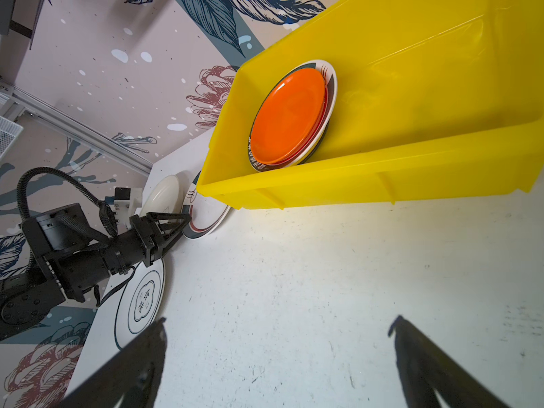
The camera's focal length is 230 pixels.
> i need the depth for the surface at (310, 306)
26.7 cm from the camera.
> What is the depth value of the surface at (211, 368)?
32.5 cm.
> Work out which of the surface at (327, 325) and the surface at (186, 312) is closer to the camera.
The surface at (327, 325), it seems.
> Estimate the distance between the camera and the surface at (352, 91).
34.2 cm.
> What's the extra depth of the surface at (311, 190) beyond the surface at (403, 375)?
Approximately 17.4 cm.
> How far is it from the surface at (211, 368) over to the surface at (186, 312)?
roughly 11.1 cm
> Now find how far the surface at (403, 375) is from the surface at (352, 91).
~34.6 cm
